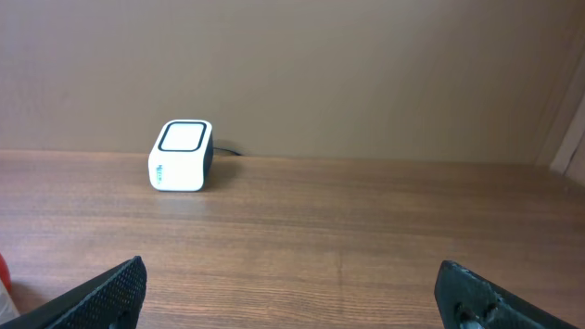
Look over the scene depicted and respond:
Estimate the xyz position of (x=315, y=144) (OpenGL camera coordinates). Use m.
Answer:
(0.049, 0.043, -0.638)

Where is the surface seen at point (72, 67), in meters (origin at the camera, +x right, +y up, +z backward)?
(-0.426, 0.189, -0.575)

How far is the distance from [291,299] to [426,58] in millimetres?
495

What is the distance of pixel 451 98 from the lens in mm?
597

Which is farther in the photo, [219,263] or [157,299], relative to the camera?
[219,263]

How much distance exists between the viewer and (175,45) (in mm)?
558

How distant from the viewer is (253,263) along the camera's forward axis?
14.08 inches

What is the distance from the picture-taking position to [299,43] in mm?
555

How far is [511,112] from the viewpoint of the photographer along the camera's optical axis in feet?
1.988

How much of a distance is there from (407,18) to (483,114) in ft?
0.831

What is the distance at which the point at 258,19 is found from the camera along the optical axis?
1.769ft

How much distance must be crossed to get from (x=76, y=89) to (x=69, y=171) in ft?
0.554

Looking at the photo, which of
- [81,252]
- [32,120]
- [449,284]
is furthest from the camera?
[32,120]

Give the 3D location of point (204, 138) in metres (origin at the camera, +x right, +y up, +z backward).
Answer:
(-0.153, 0.045, -0.522)

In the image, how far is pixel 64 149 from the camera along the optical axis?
0.645 meters

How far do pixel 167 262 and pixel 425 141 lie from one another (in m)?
0.537

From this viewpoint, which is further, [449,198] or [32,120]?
[32,120]

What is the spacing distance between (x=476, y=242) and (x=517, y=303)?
1.315 ft

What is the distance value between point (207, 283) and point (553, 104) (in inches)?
28.25

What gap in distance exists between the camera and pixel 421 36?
55.0 centimetres

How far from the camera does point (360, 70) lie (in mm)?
576

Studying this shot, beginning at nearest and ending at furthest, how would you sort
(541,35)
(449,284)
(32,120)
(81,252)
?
(449,284), (81,252), (541,35), (32,120)
